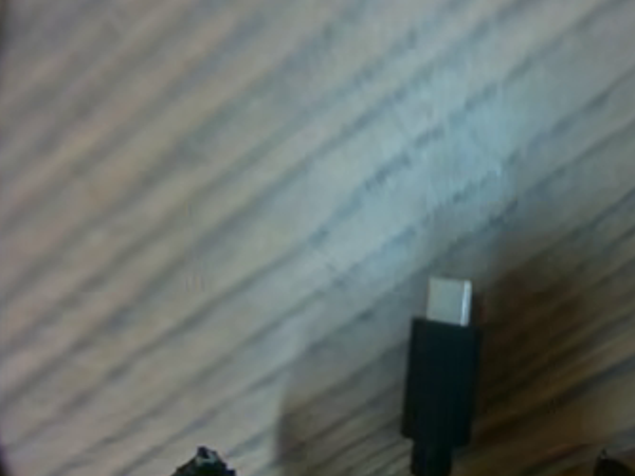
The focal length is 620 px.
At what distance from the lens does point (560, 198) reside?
0.109 metres

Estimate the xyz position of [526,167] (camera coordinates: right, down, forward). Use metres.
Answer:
(0.039, -0.013, 0.111)

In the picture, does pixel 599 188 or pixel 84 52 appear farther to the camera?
pixel 84 52

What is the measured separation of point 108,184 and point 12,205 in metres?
0.023

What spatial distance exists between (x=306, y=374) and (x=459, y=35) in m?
0.072

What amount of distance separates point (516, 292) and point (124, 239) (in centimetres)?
8.1

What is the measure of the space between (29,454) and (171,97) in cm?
8.2

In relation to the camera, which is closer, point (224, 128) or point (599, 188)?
point (599, 188)

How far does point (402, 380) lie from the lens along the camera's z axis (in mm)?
117

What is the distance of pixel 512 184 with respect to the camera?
0.111m

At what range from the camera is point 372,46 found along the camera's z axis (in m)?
0.120

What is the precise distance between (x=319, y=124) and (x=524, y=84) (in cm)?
4.0

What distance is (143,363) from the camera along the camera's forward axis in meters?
0.133

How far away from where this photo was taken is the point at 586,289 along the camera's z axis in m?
0.107

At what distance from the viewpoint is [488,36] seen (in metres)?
0.114

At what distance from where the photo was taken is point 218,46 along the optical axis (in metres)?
0.130

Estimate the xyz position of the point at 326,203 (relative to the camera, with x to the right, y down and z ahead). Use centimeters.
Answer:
(0.2, -0.7, 12.2)

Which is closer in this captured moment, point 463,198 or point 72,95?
point 463,198

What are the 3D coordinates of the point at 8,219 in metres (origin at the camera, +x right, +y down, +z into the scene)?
(-0.065, -0.004, 0.143)

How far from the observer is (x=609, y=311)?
10.5 centimetres
